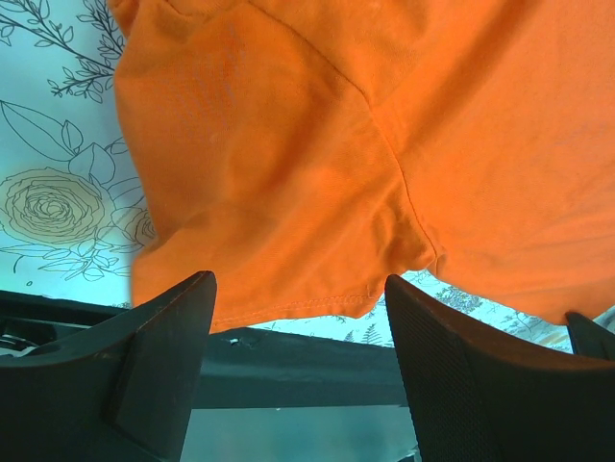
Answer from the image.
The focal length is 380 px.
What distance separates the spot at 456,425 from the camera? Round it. Approx. 3 in
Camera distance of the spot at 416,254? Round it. Approx. 9 in
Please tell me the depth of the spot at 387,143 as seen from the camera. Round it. Approx. 7 in
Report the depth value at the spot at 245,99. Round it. Approx. 5 in
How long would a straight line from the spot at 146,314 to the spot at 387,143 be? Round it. Approx. 5 in
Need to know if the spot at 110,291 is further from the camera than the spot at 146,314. Yes
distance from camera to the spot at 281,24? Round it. Approx. 5 in
